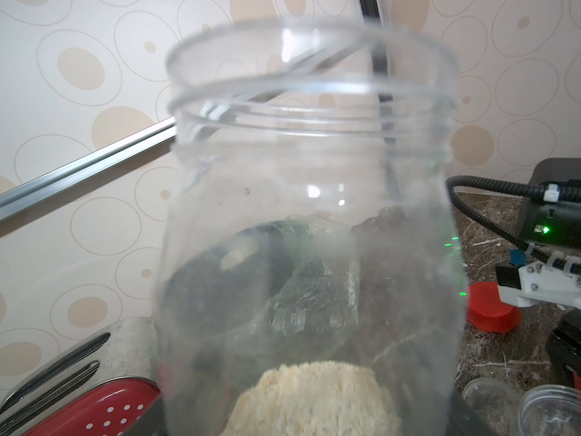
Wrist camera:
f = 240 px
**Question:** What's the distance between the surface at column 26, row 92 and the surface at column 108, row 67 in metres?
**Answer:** 0.119

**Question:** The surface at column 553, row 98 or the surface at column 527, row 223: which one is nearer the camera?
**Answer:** surface at column 527, row 223

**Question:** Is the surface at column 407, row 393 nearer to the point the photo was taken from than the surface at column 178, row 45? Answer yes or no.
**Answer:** yes

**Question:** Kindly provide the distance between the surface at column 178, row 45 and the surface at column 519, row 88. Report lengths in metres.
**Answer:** 0.703

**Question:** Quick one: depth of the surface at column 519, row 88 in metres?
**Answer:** 0.479

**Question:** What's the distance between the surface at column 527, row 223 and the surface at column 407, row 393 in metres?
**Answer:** 0.220

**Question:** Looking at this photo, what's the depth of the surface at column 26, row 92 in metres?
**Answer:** 0.408

